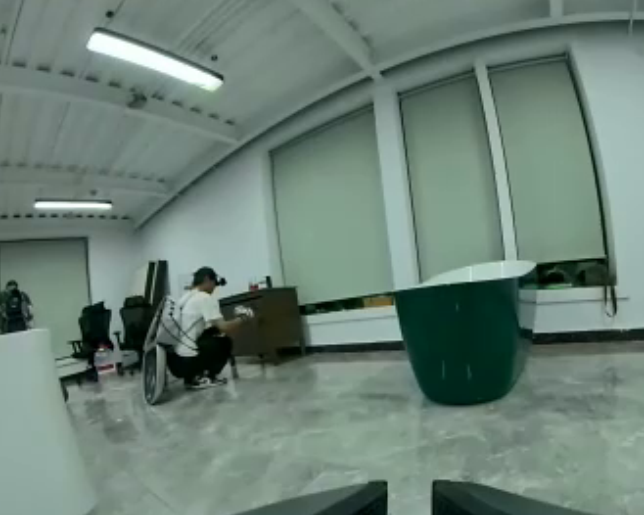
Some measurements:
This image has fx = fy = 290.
how far away is the spot at (284, 343) from the camera in this shot
I need it in centimeters. Leave out the unit.
Answer:
300
how far away is the spot at (527, 214) from the camera in this shot
I need it in centimeters. Leave out the unit.
Answer:
209
how far away is the spot at (239, 247) from the camera in this shot
I need it in centimeters. Leave out the unit.
Answer:
405
how far away is the spot at (275, 206) from the camera in this shot
I need it in centimeters. Leave out the unit.
Answer:
386
